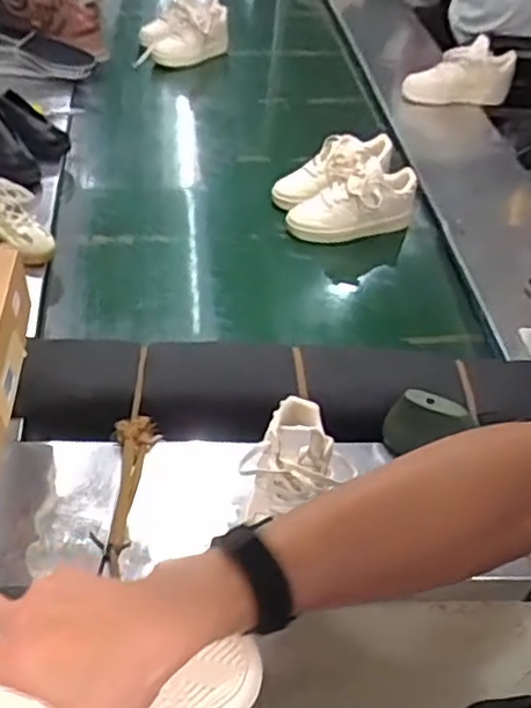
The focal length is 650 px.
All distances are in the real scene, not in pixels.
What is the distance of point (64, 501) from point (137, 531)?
0.355 ft

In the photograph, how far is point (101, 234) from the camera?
1354 mm

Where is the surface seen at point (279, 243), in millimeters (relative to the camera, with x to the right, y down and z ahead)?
(13, -189, 1379)

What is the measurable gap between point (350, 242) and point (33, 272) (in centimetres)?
62.0

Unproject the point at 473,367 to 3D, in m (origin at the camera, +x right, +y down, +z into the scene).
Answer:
(0.297, 0.039, 1.043)

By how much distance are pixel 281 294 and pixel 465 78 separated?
754 millimetres

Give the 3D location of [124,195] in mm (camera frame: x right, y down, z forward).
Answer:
(-308, -306, 1456)

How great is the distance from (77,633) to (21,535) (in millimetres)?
506

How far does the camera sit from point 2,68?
5.815 feet

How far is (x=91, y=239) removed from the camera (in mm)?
1342

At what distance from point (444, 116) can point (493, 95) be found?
108 millimetres

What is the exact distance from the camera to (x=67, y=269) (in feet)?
4.167

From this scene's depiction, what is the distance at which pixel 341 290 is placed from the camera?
51.66 inches

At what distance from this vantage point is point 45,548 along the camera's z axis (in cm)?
73.7

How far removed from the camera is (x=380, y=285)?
1340mm

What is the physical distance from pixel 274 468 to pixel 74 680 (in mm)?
490

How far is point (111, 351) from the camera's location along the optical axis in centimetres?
97.5

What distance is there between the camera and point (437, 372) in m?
1.048
